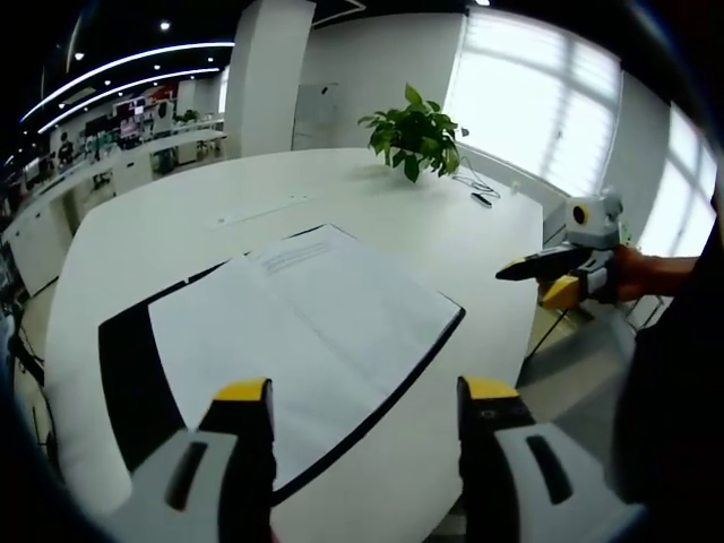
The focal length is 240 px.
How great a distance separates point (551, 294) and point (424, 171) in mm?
1129

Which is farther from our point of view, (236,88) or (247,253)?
(236,88)

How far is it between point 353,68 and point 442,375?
3.33 m

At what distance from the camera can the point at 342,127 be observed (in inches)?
106.56

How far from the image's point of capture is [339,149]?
123.7 cm

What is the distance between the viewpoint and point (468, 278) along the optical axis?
1.400ft

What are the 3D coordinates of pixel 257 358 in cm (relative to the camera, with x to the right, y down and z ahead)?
(-11.7, 9.4, 22.8)

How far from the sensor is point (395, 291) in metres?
0.35

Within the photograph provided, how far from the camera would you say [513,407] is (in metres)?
0.07

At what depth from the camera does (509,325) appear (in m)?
0.34

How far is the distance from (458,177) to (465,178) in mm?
58

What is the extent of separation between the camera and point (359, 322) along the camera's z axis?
29.0 centimetres

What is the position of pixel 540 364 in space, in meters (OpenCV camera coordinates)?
(0.258, 0.138, 0.261)

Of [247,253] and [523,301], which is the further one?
[523,301]

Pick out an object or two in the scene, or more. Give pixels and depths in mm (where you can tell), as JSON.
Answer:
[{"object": "folder", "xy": [123, 363]}, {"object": "plant", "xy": [413, 136], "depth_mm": 743}, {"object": "pages", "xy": [304, 321], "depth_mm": 277}]

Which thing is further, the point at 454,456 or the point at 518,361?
the point at 518,361

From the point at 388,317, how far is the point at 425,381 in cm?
9.6

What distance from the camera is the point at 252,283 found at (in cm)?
31.2
